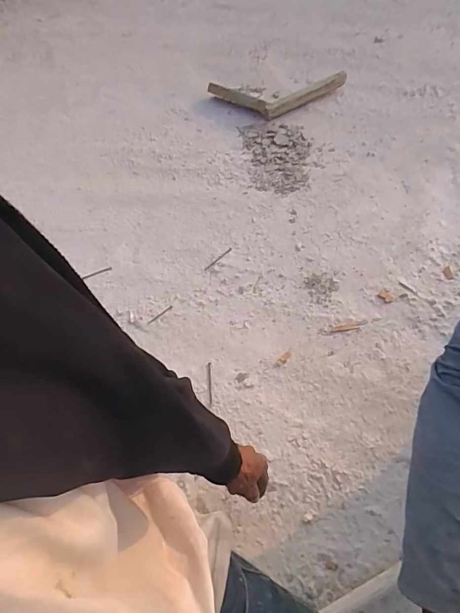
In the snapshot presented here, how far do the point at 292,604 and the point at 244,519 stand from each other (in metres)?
0.253

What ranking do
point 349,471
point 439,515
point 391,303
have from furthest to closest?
point 391,303 → point 349,471 → point 439,515

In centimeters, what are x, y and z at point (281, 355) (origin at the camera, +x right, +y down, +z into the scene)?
(12.2, 11.7, 93.9)

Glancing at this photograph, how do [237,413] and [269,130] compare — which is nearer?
[237,413]

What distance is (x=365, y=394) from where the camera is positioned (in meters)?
0.873

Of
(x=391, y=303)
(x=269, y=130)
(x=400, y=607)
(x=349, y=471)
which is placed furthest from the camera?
(x=269, y=130)

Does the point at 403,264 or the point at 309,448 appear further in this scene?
the point at 403,264

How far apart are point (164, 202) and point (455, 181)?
951 millimetres

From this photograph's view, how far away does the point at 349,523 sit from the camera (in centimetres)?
73.1

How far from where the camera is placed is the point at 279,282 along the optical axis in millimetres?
1070

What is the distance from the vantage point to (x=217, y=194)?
1.327 m

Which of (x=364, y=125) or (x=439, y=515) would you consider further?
(x=364, y=125)

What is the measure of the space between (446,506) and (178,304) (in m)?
0.787

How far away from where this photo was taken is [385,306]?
100.1 centimetres

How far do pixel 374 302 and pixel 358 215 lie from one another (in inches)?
13.12

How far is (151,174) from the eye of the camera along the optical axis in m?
1.488

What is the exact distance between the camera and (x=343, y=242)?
1.132 meters

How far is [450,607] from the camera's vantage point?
352mm

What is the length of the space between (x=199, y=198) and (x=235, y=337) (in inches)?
22.13

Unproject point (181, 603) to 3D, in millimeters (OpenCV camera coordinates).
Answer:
(-41, 256, 339)

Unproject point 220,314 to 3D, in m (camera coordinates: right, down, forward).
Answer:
(-0.024, 0.021, 1.037)

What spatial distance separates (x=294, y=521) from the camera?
0.738m

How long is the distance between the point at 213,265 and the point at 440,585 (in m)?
0.889
